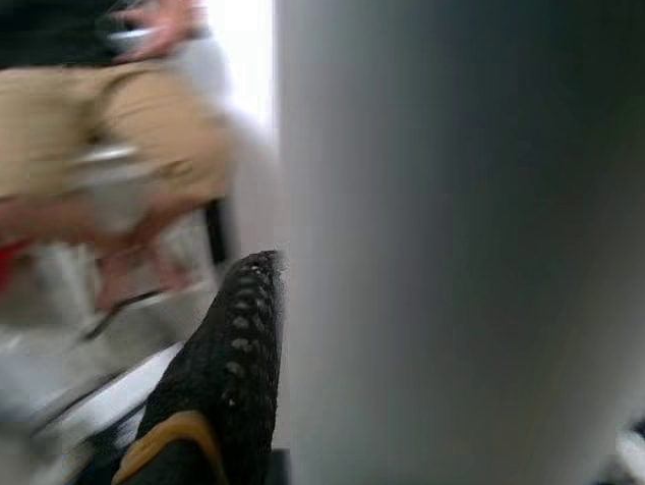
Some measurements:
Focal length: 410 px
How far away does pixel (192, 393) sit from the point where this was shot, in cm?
It's roughly 6.1 cm from the lens.
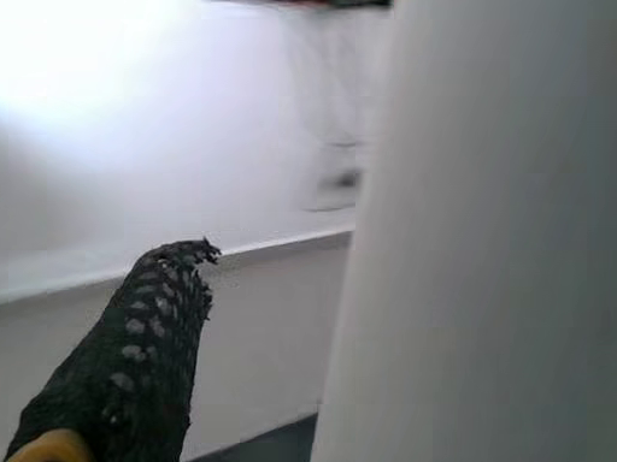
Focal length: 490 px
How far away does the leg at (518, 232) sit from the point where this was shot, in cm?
It's roughly 6.9 cm from the lens.
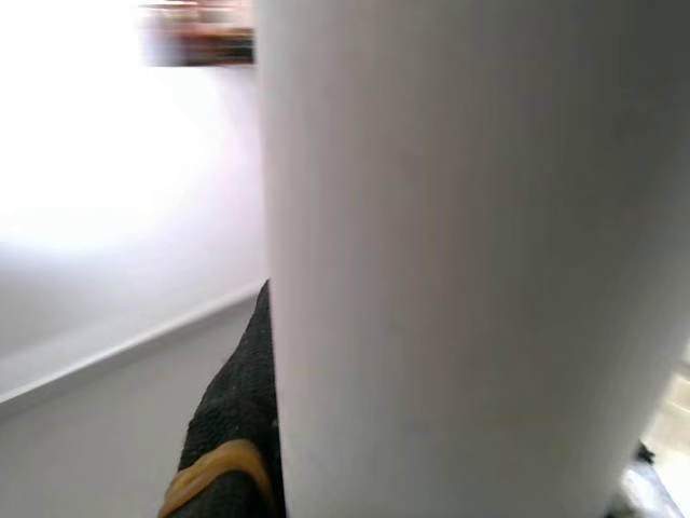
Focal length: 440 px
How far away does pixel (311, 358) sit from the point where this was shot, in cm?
It's roughly 6.1 cm from the lens.
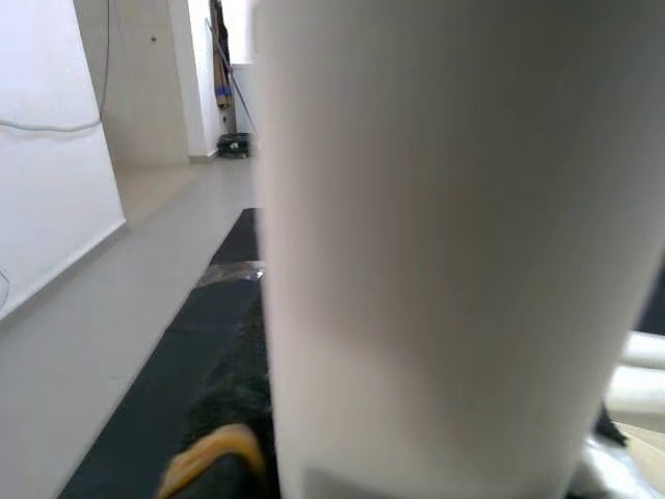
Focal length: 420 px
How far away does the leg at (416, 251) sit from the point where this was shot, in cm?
It's roughly 5.0 cm from the lens.
